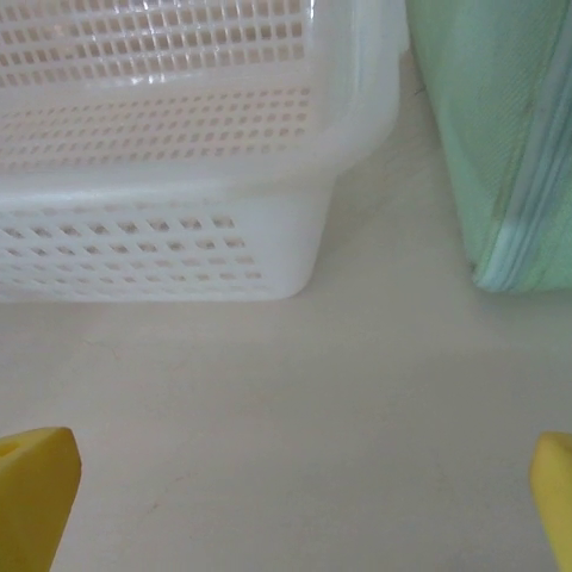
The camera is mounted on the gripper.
- Q: in the gripper frame, how should the end effector translate to align with the green zip pouch at (565, 143)? Roughly is fine.
- Right by 7 centimeters, up by 5 centimeters
- Along the approach axis only, how far from the fingertips to the green zip pouch at (565, 143)? Roughly is fine.
- 6 centimeters
